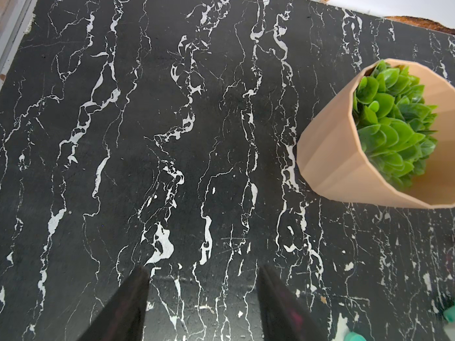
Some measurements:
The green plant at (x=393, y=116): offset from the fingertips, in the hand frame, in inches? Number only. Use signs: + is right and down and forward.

[6.5, -1.1, 4.8]

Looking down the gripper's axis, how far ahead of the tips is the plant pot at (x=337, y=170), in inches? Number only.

4.9

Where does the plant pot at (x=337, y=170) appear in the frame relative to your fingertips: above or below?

above

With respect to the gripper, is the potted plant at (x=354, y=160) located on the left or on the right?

right

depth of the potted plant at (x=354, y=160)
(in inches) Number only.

7.5

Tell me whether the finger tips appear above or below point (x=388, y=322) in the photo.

above

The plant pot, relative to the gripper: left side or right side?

right

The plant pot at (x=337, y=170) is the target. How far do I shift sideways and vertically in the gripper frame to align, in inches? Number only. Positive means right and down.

[5.2, 0.9]

